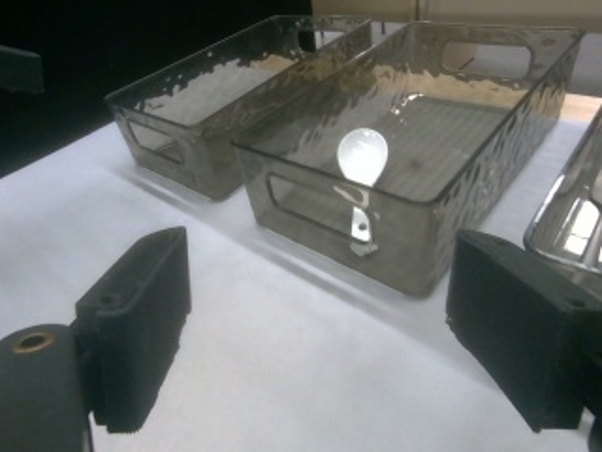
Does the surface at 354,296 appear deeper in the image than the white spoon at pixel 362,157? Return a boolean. False
